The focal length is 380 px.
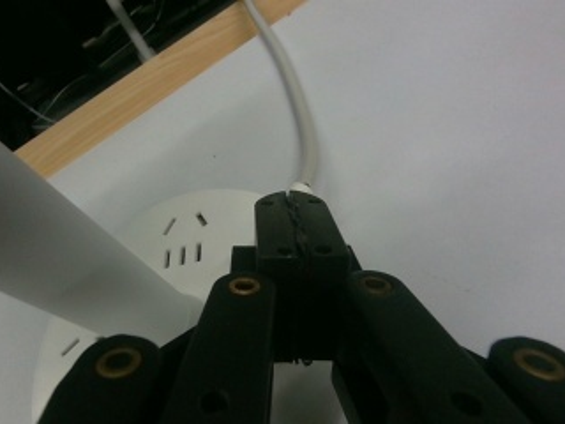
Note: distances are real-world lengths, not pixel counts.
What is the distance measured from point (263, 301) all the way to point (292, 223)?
0.093 feet

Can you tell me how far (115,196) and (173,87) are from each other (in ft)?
0.293

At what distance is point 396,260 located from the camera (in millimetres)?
146

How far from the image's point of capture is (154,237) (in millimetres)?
144

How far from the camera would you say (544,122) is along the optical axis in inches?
6.32

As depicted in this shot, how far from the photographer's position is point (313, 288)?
0.261 ft

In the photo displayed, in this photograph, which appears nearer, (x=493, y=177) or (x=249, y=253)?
(x=249, y=253)

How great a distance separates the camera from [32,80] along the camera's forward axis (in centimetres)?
152.8

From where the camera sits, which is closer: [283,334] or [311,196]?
[283,334]

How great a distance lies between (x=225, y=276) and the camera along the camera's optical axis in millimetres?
75

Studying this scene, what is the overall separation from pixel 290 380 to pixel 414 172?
104mm

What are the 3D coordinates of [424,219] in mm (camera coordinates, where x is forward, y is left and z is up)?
(152, -54, -3)

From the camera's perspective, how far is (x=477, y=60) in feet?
0.617

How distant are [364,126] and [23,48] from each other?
176.2cm

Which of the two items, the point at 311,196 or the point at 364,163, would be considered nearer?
the point at 311,196

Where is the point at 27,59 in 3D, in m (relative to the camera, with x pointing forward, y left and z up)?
(1.469, 1.045, 0.627)

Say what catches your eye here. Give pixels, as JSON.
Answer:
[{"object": "white cable", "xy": [304, 124]}]

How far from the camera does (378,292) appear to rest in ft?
0.240
